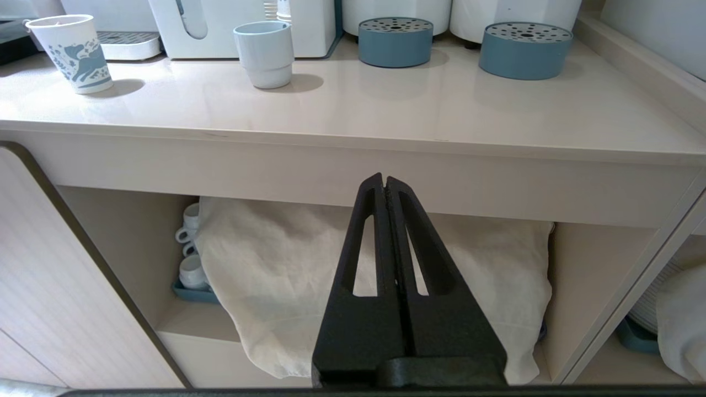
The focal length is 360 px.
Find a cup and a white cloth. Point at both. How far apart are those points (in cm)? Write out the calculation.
Cup: at (263, 37), depth: about 46.7 cm
White cloth: at (268, 243), depth: about 74.5 cm
Difference across the image: about 30.5 cm
Depth difference = 74.5 - 46.7 = 27.8 cm
Straight-line distance = sqrt(difference across the image^2 + depth difference^2) = sqrt(30.5^2 + 27.8^2) = 41.3 cm
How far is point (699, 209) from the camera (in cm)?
39.5
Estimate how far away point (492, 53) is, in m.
0.53
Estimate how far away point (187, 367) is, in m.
0.89
